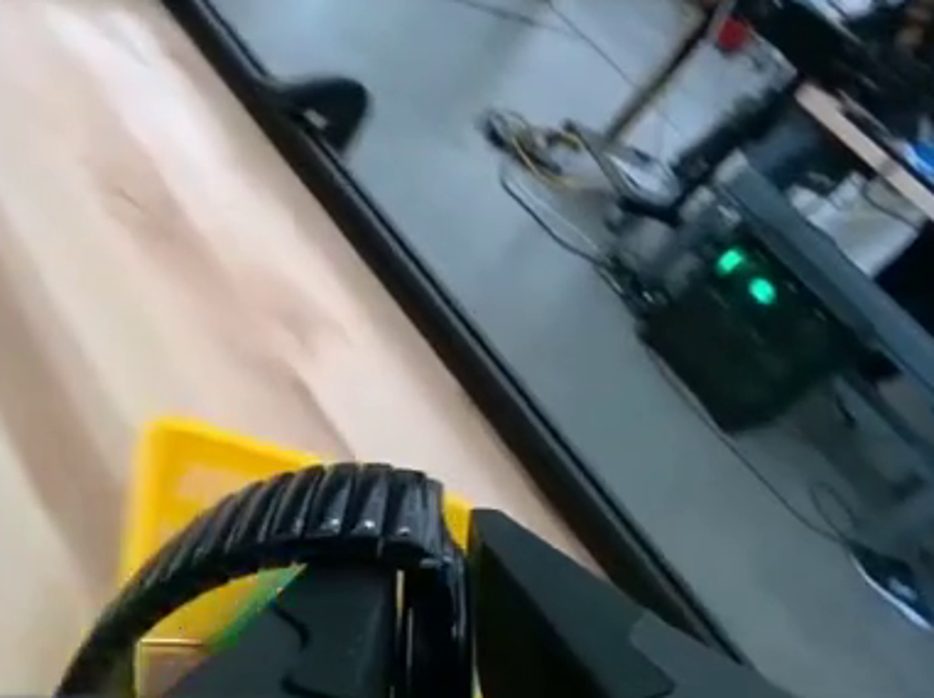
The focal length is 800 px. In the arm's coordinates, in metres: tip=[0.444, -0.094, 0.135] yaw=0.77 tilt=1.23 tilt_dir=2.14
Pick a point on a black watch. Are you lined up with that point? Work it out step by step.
Black watch: pixel (351, 513)
Spot straight below the gripper: (432, 539)
Offset right in the image ≈ -0.017 m
Offset up in the image ≈ -0.007 m, after correcting for the viewing angle (in raw pixels, the point is above the landing spot)
Image right, in the arm's axes = (cos(yaw), sin(yaw)) = (cos(0.77), sin(0.77)) = (0.718, 0.696)
Image up, in the arm's axes = (-sin(yaw), cos(yaw)) = (-0.696, 0.718)
Move = offset right × image right + offset up × image up = -0.017 × (0.718, 0.696) + (-0.007) × (-0.696, 0.718) = (-0.007, -0.017) m
Target = tip + move = (0.444, -0.094) + (-0.007, -0.017) = (0.437, -0.111) m
Length of the move = √((-0.007)² + (-0.017)²) = 0.018 m
Lined up (within 0.02 m)? 0.018 < 0.02, so yes
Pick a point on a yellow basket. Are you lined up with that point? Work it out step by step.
Yellow basket: pixel (199, 461)
Spot straight below the gripper: (432, 539)
Offset right in the image ≈ -0.011 m
Offset up in the image ≈ 0.089 m
Image right, in the arm's axes = (cos(yaw), sin(yaw)) = (cos(0.77), sin(0.77)) = (0.718, 0.696)
Image up, in the arm's axes = (-sin(yaw), cos(yaw)) = (-0.696, 0.718)
Move = offset right × image right + offset up × image up = -0.011 × (0.718, 0.696) + 0.089 × (-0.696, 0.718) = (-0.070, 0.056) m
Target = tip + move = (0.444, -0.094) + (-0.070, 0.056) = (0.374, -0.038) m
Length of the move = √((-0.070)² + 0.056²) = 0.090 m
Lined up (within 0.02 m)? 0.090 ≥ 0.02, so no
